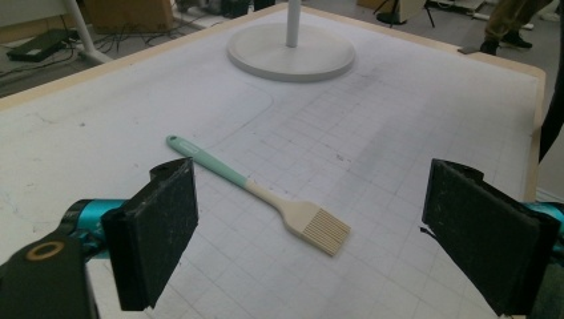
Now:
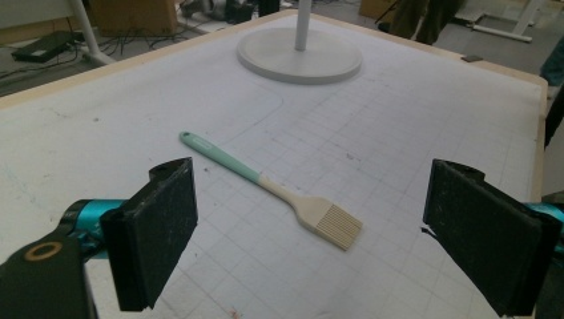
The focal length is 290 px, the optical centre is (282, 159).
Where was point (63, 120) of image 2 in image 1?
[48, 126]
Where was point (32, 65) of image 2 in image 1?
[27, 65]
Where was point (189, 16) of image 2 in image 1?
[185, 11]
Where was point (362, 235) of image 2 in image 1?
[350, 240]
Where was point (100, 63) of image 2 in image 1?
[96, 61]
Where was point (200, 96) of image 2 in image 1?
[188, 97]
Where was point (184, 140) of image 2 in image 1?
[171, 144]
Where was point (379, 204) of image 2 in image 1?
[369, 206]
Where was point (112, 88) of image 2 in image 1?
[99, 91]
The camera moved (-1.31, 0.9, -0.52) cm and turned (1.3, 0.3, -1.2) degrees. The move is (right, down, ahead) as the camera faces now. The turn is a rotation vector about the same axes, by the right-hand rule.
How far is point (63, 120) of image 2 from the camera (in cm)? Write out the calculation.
Same point in image 1: (48, 126)
Lens distortion: small
With the camera's turn undone = (48, 126) rotated by (-1.3, -0.3, 1.2) degrees = (47, 128)
Parallax in x = 47 - 63 = -16 px
Pixels from centre = 47 - 282 = -235 px
Depth = (focal length * move right - pixels from centre * move ahead) / parallax = (290 * (-1.31) - (-235) * (-0.52)) / (-16) = (-379.9 - 122.2) / (-16) = -502.1 / (-16) = 31.4 cm
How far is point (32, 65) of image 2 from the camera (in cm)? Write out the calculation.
Same point in image 1: (27, 65)
Lens distortion: small
With the camera's turn undone = (27, 65) rotated by (-1.3, -0.3, 1.2) degrees = (28, 67)
Parallax in x = 28 - 32 = -4 px, too small to triangulate
Depth by eye: about 167.6 cm
